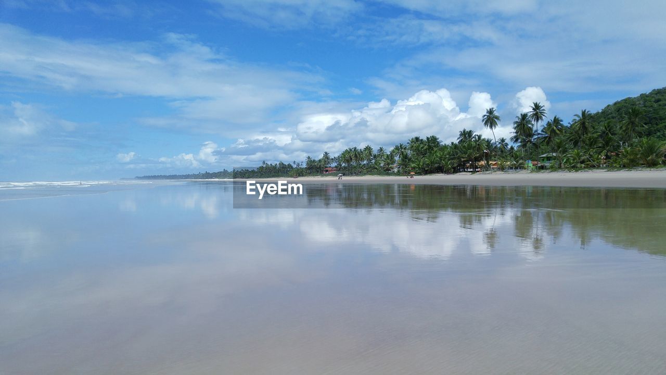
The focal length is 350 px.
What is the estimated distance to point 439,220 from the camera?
428 inches

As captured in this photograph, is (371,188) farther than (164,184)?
No

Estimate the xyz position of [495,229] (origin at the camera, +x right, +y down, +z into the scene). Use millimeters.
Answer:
(4209, 1088, 9039)

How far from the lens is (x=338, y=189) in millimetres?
36906

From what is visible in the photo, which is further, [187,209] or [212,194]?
[212,194]

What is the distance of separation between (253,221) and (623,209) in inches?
514

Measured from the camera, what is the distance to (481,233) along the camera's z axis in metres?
8.55

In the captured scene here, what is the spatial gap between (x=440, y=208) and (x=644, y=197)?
11834 mm

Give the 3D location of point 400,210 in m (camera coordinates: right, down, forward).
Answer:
(2.71, 0.93, 13.98)

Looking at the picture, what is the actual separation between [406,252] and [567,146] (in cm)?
8108

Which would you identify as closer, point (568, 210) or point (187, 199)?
point (568, 210)

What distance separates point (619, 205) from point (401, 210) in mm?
8611

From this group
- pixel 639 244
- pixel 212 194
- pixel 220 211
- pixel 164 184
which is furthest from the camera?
pixel 164 184

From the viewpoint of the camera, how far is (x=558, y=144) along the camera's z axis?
6606cm

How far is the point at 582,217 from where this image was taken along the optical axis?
10.6m

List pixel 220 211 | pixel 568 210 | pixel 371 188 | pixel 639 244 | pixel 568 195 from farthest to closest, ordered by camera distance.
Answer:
pixel 371 188 → pixel 568 195 → pixel 220 211 → pixel 568 210 → pixel 639 244

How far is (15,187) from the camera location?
5141 centimetres

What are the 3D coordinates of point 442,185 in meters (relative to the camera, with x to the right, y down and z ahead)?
(13.95, -0.30, 44.53)

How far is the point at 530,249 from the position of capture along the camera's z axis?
667 centimetres

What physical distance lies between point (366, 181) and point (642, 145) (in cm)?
4504

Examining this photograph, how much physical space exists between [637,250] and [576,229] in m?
2.33

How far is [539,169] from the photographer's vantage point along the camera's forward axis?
6612cm

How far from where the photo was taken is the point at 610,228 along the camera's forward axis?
8.57 meters
